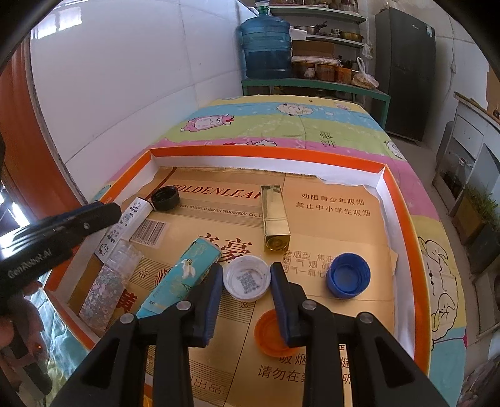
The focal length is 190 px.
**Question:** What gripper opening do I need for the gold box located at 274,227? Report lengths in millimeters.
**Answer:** 17 mm

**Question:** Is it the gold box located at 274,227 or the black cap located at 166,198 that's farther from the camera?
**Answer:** the black cap

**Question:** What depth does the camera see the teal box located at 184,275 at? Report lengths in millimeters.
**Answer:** 121 mm

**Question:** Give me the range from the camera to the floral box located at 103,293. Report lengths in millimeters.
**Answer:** 107 mm

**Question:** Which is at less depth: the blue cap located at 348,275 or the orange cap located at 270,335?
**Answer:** the orange cap

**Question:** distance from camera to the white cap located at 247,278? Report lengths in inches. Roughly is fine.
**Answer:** 5 in

